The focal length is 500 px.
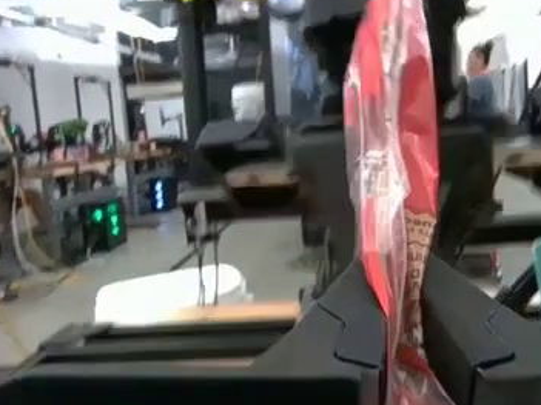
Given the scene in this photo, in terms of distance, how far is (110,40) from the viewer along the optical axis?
525.9 cm

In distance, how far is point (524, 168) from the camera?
21.4cm

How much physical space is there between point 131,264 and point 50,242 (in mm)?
726

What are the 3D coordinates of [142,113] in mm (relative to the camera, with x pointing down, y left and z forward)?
(-928, 1291, 5371)

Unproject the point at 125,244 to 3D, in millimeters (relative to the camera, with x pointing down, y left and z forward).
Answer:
(394, 1360, 5067)

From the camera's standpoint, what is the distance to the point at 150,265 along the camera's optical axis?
13.773 feet

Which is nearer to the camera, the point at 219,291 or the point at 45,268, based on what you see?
the point at 219,291

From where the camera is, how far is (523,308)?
1.774ft

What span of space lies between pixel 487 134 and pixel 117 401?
18.8 cm

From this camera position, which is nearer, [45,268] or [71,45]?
[45,268]

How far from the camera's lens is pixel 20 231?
14.148ft

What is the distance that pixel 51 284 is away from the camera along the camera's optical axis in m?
3.928

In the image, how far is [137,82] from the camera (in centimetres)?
531.9

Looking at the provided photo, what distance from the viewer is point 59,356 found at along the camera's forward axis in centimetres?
59.7

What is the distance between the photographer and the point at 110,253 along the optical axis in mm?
4689

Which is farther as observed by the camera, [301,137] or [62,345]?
[62,345]

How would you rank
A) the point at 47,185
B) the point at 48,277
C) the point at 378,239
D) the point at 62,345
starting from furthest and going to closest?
1. the point at 47,185
2. the point at 48,277
3. the point at 62,345
4. the point at 378,239

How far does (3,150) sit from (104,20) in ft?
5.752

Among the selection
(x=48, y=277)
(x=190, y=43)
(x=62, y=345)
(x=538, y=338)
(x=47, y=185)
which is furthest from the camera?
(x=47, y=185)

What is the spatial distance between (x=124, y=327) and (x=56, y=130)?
4696 millimetres

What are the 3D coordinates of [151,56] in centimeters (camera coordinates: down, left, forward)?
(-151.0, 119.4, 531.0)

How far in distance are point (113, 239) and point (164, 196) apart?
816mm

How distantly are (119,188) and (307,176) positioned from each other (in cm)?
532.3
